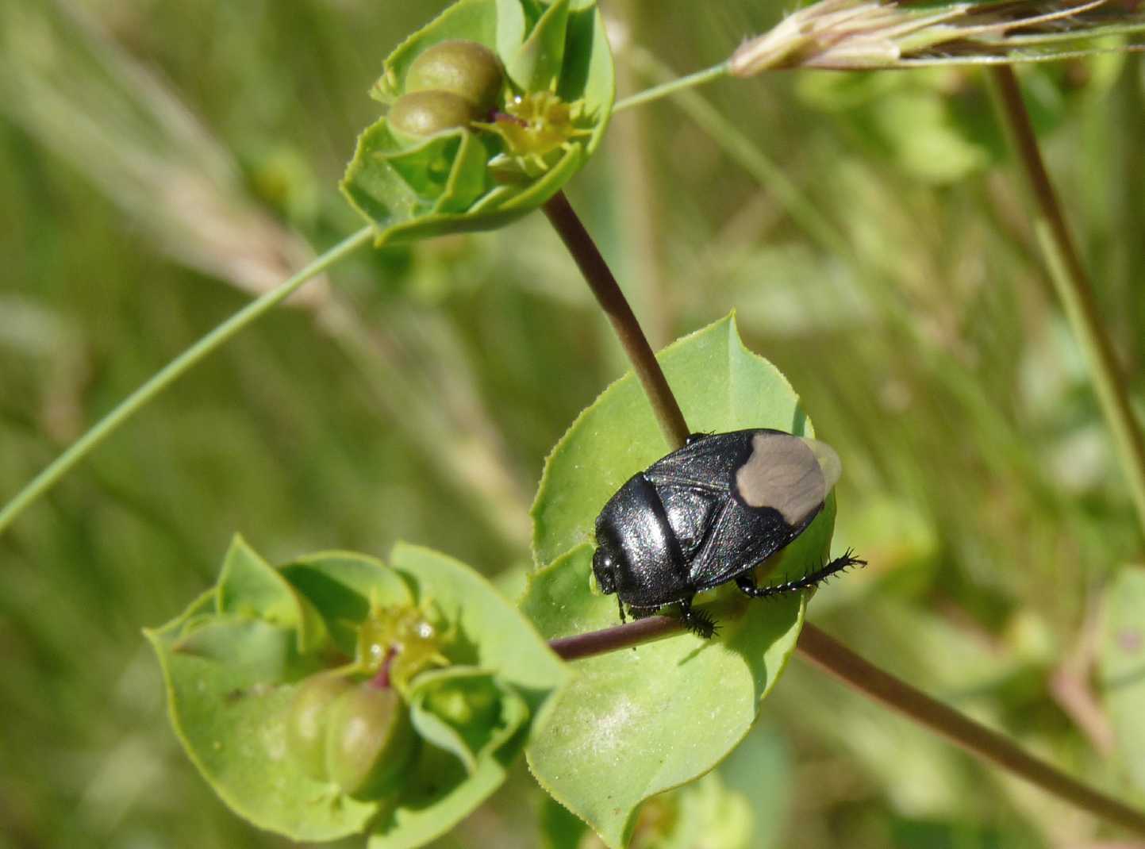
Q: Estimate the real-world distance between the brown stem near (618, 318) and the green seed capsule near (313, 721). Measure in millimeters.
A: 18 mm
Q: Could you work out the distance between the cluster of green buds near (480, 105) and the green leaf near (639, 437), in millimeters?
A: 16 mm
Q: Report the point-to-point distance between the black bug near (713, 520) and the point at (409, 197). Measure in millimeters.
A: 17 mm
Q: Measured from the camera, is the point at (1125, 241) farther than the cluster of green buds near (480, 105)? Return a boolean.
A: true
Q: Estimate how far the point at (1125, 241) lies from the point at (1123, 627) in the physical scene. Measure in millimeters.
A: 21 mm
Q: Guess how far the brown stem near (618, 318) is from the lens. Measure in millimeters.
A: 64 mm
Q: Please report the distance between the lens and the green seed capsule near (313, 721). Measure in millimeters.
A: 64 mm
